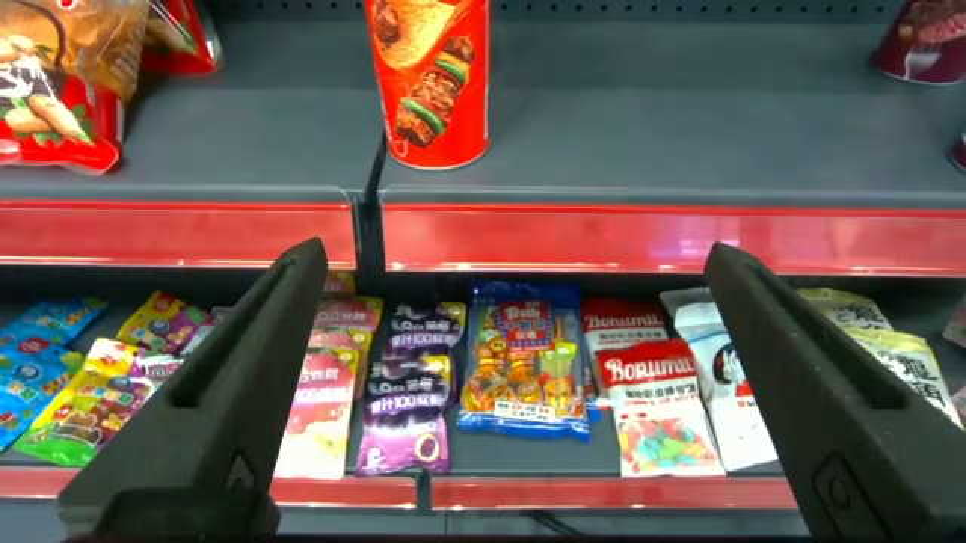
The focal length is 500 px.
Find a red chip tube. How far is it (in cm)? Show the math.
Location: (427, 76)
Edge pixels: (379, 85), (486, 85)
Size in pixels = 486 - 379 = 107 px
True size ≈ 6.0 cm
Depth = focal length × true size / size in pixels = 500 × 6.0 / 107 = 28.0 cm
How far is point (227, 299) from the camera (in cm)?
75.5
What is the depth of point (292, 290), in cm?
10.6
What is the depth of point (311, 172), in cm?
30.3
